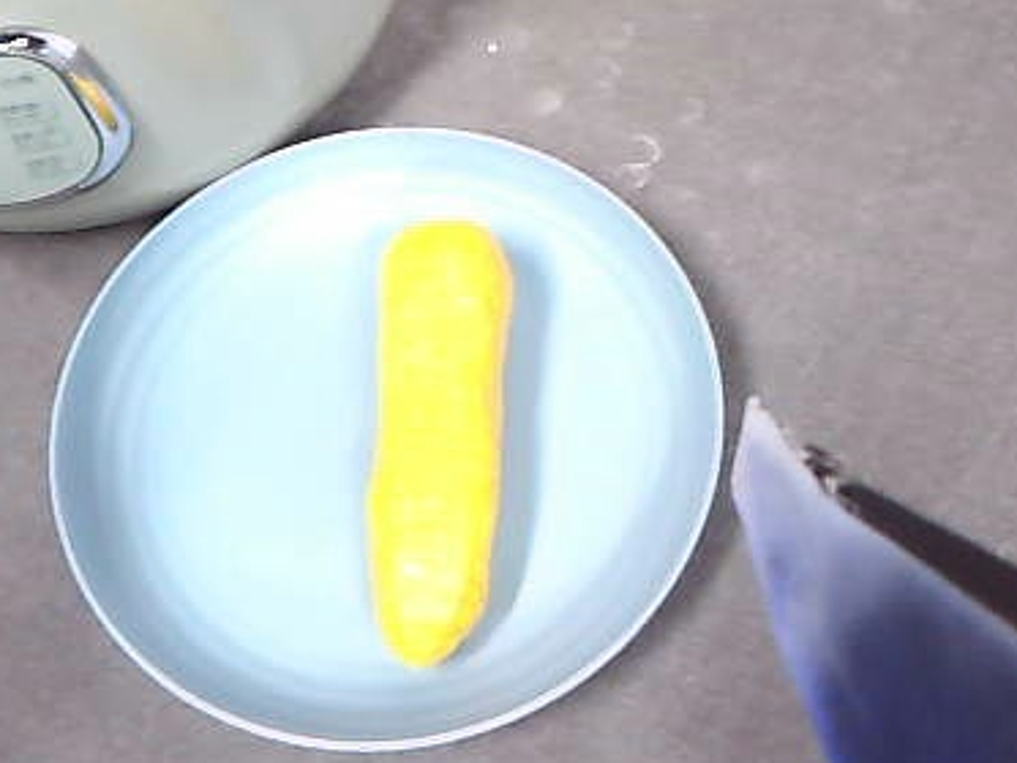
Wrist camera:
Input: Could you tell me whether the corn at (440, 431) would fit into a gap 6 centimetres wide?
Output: yes
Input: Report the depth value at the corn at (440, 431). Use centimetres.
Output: 33.9 centimetres
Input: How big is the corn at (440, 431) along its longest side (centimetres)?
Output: 12.8 centimetres
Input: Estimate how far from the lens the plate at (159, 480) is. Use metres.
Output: 0.378 metres
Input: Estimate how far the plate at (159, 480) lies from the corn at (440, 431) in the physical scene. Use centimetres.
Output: 9.4 centimetres
